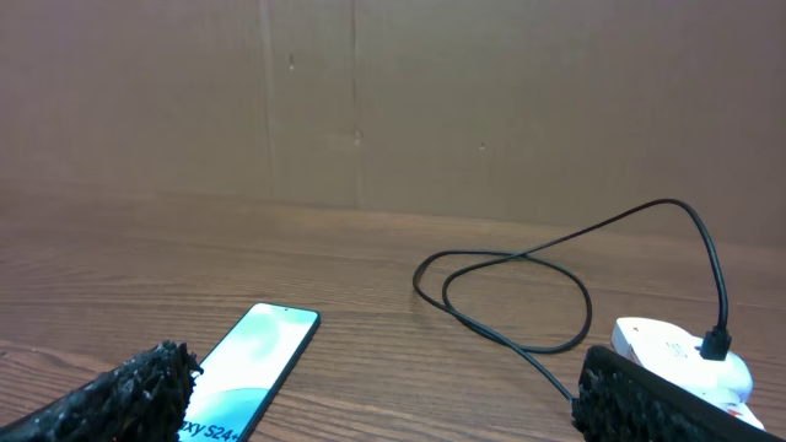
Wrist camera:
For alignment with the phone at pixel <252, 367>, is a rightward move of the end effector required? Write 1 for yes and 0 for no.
0
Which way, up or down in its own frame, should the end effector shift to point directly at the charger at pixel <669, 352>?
The gripper should go down.
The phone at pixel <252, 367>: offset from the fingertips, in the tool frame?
Move the gripper 4.6 in to the left, 7.3 in down and 7.2 in forward.
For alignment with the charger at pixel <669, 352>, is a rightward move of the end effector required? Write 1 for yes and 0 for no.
1
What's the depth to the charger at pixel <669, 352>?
Looks like 11.6 in.
